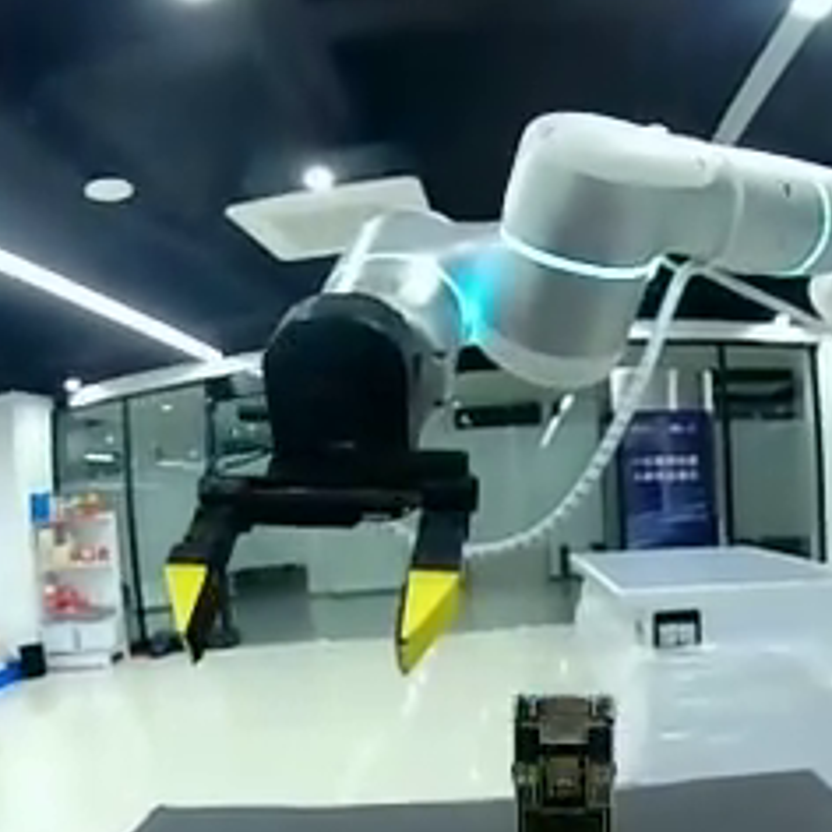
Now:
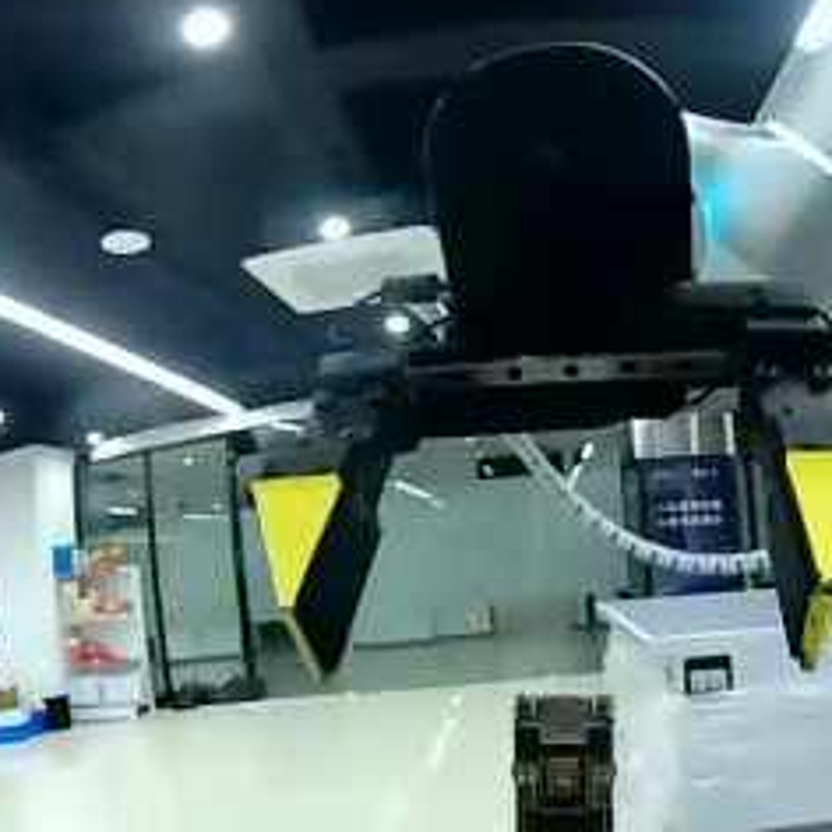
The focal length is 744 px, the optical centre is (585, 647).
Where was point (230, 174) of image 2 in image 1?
[217, 123]
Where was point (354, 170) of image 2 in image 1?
[341, 120]
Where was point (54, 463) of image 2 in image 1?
[32, 410]
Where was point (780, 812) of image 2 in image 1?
[745, 767]
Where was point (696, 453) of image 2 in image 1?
[674, 408]
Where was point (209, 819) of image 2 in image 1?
[183, 762]
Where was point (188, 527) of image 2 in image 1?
[165, 473]
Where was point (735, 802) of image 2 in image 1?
[700, 755]
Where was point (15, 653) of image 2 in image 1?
out of view
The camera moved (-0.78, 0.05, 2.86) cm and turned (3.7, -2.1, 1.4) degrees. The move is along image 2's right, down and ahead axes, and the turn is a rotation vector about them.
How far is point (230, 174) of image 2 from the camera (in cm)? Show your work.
Same point in image 1: (217, 123)
Lens distortion: too large to triangulate
Depth ≈ 233.1 cm
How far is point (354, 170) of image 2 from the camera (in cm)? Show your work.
Same point in image 1: (341, 120)
Lens distortion: too large to triangulate
Depth ≈ 251.8 cm
